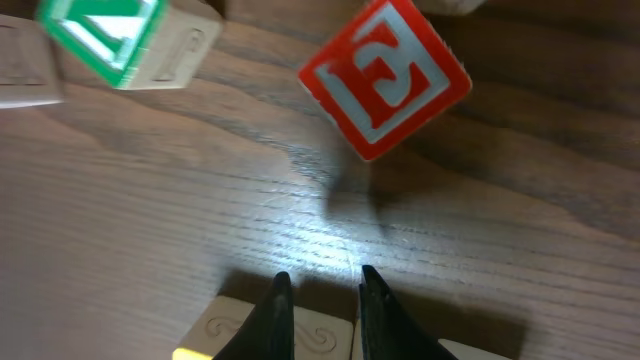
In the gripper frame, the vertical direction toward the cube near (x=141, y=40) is up.
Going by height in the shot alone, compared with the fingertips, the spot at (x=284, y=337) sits lower.
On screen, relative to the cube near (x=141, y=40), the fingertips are lower.
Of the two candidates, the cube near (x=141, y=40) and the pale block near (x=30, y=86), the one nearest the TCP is the cube.
